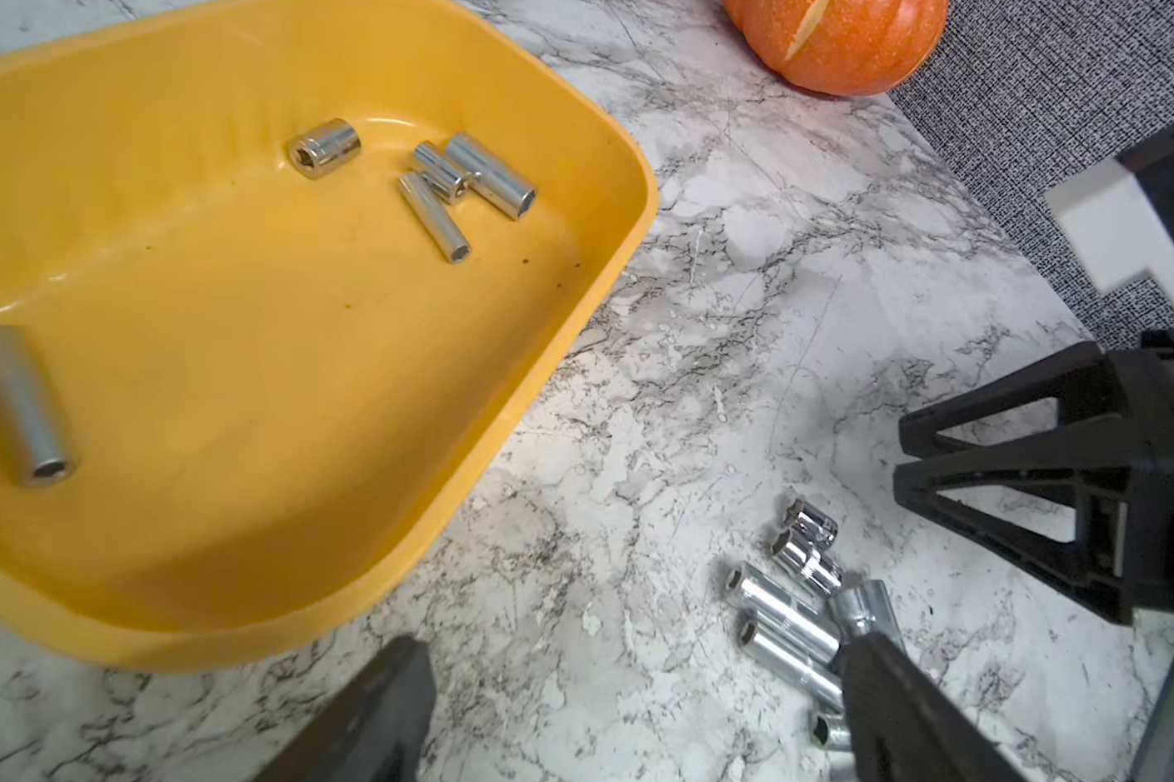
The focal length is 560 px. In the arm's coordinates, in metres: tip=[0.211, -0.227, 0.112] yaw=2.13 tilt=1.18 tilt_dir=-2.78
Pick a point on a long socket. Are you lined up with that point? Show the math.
Long socket: pixel (753, 591)
Going straight down, the gripper lands at: (482, 722)
Offset right in the picture ≈ 0.094 m
Offset up in the picture ≈ 0.043 m
Picture right, in the arm's axes = (cos(yaw), sin(yaw)) = (cos(2.13), sin(2.13)) = (-0.531, 0.848)
Picture up, in the arm's axes = (-sin(yaw), cos(yaw)) = (-0.848, -0.531)
Move = offset right · picture right + offset up · picture up = 0.094 · (-0.531, 0.848) + 0.043 · (-0.848, -0.531) = (-0.086, 0.057) m
Target = tip + move = (0.211, -0.227) + (-0.086, 0.057) = (0.125, -0.170) m
Distance to move = √((-0.086)² + 0.057²) = 0.103 m
Lined up (within 0.02 m)? 0.103 ≥ 0.02, so no
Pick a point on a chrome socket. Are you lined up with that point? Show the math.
Chrome socket: pixel (8, 372)
Going straight down, the gripper lands at: (482, 722)
Offset right in the picture ≈ -0.144 m
Offset up in the picture ≈ 0.069 m
Picture right, in the arm's axes = (cos(yaw), sin(yaw)) = (cos(2.13), sin(2.13)) = (-0.531, 0.848)
Picture up, in the arm's axes = (-sin(yaw), cos(yaw)) = (-0.848, -0.531)
Move = offset right · picture right + offset up · picture up = -0.144 · (-0.531, 0.848) + 0.069 · (-0.848, -0.531) = (0.018, -0.159) m
Target = tip + move = (0.211, -0.227) + (0.018, -0.159) = (0.229, -0.386) m
Distance to move = √(0.018² + (-0.159)²) = 0.160 m
Lined up (within 0.02 m)? 0.160 ≥ 0.02, so no
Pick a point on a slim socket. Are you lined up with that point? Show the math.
Slim socket: pixel (420, 196)
Going straight down, the gripper lands at: (482, 722)
Offset right in the picture ≈ -0.061 m
Offset up in the picture ≈ 0.178 m
Picture right, in the arm's axes = (cos(yaw), sin(yaw)) = (cos(2.13), sin(2.13)) = (-0.531, 0.848)
Picture up, in the arm's axes = (-sin(yaw), cos(yaw)) = (-0.848, -0.531)
Move = offset right · picture right + offset up · picture up = -0.061 · (-0.531, 0.848) + 0.178 · (-0.848, -0.531) = (-0.119, -0.146) m
Target = tip + move = (0.211, -0.227) + (-0.119, -0.146) = (0.092, -0.373) m
Distance to move = √((-0.119)² + (-0.146)²) = 0.188 m
Lined up (within 0.02 m)? 0.188 ≥ 0.02, so no
